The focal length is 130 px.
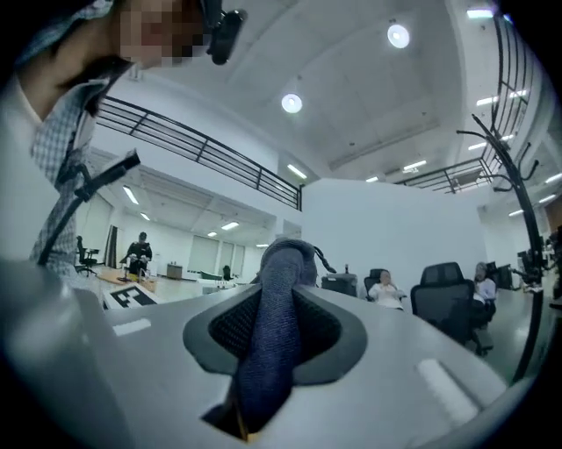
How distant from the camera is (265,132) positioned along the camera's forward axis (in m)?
3.754

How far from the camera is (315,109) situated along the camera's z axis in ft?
10.271

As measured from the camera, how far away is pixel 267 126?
3661 millimetres

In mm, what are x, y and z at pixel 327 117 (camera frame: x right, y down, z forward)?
(1456, -3305, 3351)

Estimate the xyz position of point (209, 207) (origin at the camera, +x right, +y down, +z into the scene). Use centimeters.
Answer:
(-184.8, -42.8, 319.9)

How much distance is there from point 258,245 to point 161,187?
181.16 inches

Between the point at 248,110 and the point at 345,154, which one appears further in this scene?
the point at 345,154

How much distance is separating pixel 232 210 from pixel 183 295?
9.294 feet

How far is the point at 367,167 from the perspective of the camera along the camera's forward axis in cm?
489.9

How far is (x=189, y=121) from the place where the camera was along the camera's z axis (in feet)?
7.131

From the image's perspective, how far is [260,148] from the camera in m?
3.472

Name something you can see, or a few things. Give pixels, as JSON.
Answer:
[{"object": "soft cloth", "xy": [277, 281]}]

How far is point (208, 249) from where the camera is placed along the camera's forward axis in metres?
5.717

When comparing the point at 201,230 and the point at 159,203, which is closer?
the point at 159,203

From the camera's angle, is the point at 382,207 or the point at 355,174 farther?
the point at 355,174

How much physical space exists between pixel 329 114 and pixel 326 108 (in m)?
0.238

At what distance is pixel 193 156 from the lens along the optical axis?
2050 millimetres

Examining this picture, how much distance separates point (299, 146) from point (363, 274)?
4535mm
